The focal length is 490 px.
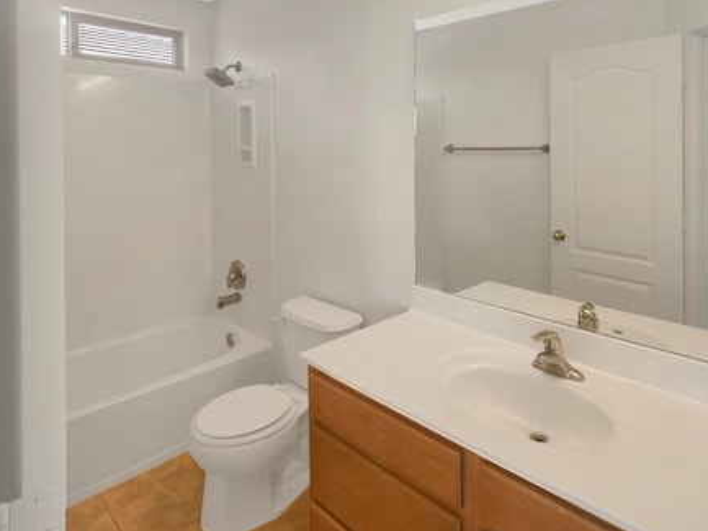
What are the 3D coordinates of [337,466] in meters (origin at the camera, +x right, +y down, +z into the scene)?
(-0.05, 0.59, 1.44)

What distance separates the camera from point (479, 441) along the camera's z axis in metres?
1.06

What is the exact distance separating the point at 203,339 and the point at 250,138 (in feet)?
4.20

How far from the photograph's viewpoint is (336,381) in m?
1.43

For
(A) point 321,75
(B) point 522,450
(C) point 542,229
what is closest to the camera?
(B) point 522,450

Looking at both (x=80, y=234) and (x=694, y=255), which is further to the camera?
(x=80, y=234)

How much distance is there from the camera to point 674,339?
4.21ft

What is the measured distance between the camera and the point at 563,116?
1473mm

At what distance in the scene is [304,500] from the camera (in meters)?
2.17

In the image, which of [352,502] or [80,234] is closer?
[352,502]

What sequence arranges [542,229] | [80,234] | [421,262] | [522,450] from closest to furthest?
[522,450], [542,229], [421,262], [80,234]

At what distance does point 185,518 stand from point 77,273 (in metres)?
1.44

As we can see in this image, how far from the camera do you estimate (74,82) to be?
8.59ft

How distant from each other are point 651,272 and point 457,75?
92cm

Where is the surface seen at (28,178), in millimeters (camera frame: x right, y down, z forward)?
(-299, -80, 466)

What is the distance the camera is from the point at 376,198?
6.70 feet

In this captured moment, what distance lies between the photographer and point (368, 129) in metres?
2.04

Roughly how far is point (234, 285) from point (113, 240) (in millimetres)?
707

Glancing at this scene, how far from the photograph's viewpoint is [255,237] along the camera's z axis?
2.81 metres

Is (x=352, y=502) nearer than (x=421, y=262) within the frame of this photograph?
Yes

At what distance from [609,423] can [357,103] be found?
153cm

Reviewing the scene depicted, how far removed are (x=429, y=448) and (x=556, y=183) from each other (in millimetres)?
902

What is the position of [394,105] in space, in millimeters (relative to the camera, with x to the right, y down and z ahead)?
(162, -622, 1913)
